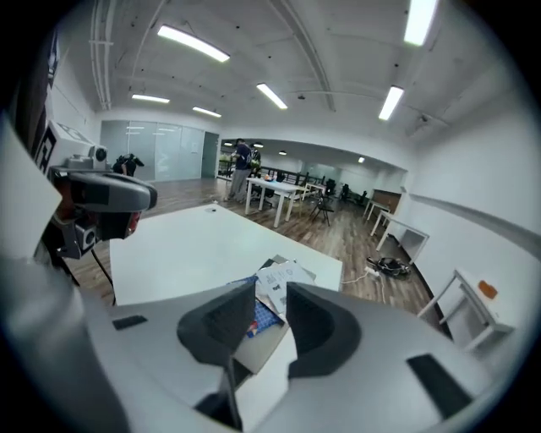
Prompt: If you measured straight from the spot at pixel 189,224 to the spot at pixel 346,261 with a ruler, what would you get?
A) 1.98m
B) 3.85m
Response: A

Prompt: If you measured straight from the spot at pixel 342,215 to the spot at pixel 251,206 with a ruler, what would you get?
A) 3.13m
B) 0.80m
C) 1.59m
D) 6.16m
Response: A

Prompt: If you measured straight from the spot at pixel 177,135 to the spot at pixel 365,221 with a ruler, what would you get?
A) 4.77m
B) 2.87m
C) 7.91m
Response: C

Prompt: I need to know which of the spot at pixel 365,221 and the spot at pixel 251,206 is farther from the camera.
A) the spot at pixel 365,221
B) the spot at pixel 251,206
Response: A

